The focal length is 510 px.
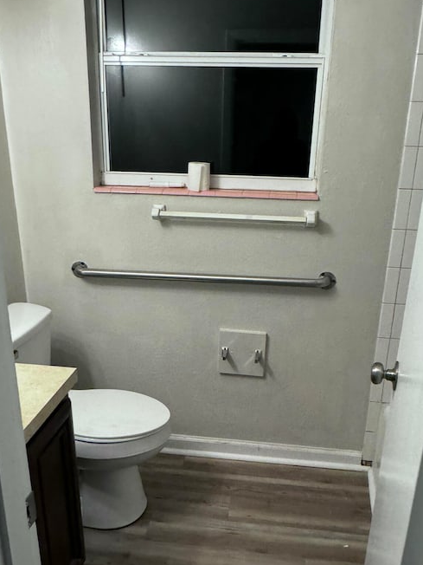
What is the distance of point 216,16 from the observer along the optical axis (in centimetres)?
195

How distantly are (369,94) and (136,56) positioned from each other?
885mm

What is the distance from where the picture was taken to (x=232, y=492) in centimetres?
208

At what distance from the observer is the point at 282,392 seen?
2.20 metres

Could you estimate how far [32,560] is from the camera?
2.60ft

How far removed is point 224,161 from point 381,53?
0.67 m

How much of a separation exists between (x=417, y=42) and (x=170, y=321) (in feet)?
4.51

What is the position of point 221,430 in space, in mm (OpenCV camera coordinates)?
(44, 674, 2291)

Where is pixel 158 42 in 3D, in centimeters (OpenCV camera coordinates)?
(-20, -90, 199)

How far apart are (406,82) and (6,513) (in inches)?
70.5

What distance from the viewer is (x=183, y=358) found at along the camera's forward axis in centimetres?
222

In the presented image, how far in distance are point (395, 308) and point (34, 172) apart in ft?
5.06

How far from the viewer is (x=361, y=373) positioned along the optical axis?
212cm

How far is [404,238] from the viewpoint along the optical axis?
76.5 inches

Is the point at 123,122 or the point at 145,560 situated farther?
the point at 123,122

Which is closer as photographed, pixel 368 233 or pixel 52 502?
pixel 52 502

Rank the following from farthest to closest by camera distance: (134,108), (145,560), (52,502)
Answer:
1. (134,108)
2. (145,560)
3. (52,502)

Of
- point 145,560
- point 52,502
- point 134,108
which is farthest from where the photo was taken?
point 134,108

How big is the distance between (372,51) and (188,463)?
180 cm

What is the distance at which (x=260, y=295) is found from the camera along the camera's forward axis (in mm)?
2102

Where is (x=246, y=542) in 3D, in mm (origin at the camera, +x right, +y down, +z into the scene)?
(127, 957, 1820)

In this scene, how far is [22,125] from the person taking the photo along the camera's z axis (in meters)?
2.04
